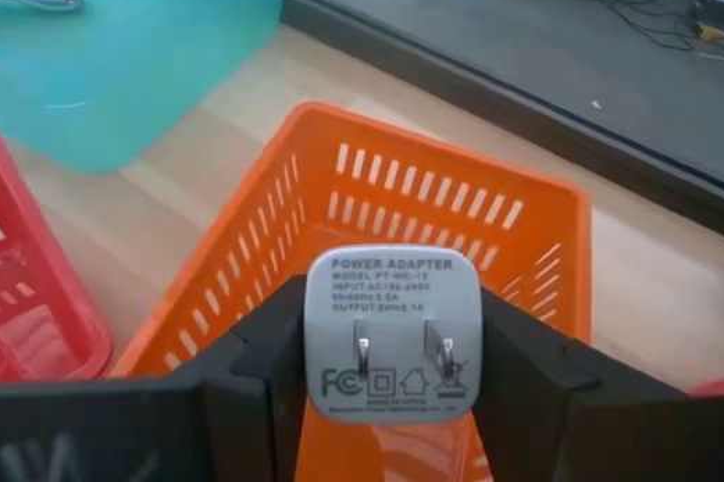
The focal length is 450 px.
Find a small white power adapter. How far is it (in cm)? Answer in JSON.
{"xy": [392, 334], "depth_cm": 8.1}
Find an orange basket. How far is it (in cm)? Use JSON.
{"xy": [463, 211], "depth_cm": 18.5}
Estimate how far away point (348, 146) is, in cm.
18.2
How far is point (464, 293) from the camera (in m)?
0.083
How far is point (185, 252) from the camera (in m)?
0.195
